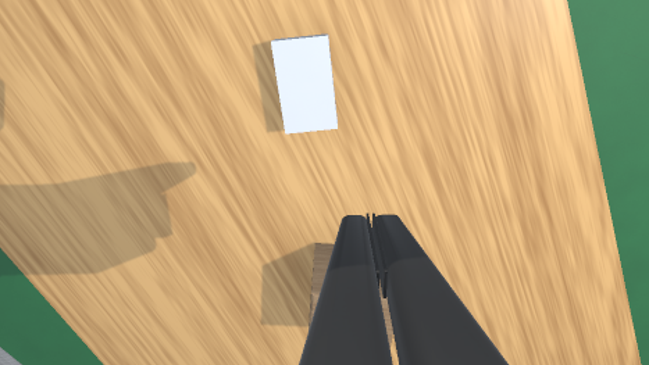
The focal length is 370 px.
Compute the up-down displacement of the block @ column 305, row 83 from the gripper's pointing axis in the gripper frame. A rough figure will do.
Go 0.02 meters up.

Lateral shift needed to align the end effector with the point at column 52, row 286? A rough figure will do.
That's 0.21 meters to the left.

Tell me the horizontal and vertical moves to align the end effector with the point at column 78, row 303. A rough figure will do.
0.19 meters to the left and 0.14 meters down, roughly.

